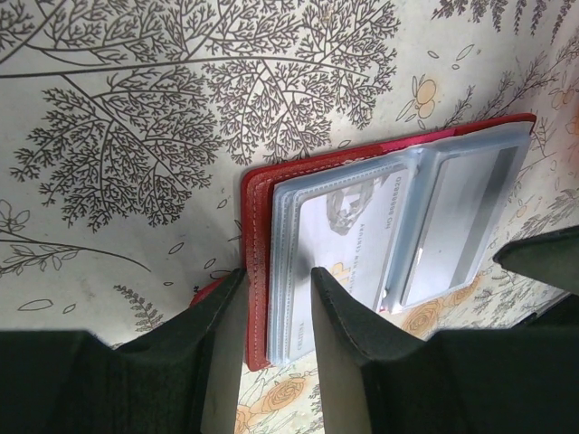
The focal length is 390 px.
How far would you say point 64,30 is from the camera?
0.085 meters

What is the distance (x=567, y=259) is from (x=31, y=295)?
0.215 metres

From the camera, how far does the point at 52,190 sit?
0.100 metres

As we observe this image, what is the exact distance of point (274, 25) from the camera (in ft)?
0.357

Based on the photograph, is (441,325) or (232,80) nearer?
(232,80)

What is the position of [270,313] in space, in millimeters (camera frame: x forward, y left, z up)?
(160, 8, -40)

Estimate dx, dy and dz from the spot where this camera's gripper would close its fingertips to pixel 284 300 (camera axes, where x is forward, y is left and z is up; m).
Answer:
(0.008, -0.002, -0.013)

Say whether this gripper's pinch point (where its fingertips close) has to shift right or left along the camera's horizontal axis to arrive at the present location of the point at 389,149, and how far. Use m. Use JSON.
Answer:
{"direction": "right", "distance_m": 0.043}

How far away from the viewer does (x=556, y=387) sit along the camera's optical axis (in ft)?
0.102

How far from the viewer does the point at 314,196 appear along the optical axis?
136 mm

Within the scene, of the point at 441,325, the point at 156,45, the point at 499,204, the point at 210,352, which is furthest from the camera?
the point at 441,325

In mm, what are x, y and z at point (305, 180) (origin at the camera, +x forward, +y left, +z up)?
(135, -5, 13)

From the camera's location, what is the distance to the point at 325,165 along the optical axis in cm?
14.1

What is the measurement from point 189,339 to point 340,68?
0.315 ft

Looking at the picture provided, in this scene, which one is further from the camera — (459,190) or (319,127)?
(459,190)

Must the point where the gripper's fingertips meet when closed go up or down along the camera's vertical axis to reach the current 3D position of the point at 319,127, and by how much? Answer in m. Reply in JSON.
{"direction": "up", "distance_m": 0.051}

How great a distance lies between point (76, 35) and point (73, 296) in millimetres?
75

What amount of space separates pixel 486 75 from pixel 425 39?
4.5 centimetres

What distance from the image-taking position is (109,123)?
0.327 ft

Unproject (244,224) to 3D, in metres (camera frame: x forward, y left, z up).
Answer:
(0.137, 0.016, -0.003)

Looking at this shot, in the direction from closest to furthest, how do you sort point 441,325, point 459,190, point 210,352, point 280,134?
point 210,352, point 280,134, point 459,190, point 441,325

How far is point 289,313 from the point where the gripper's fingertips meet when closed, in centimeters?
2.4

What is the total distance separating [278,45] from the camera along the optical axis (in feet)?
0.369

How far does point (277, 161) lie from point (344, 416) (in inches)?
3.31

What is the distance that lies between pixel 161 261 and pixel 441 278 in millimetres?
151

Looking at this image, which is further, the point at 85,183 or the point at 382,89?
the point at 382,89

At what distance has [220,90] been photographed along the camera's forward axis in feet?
0.362
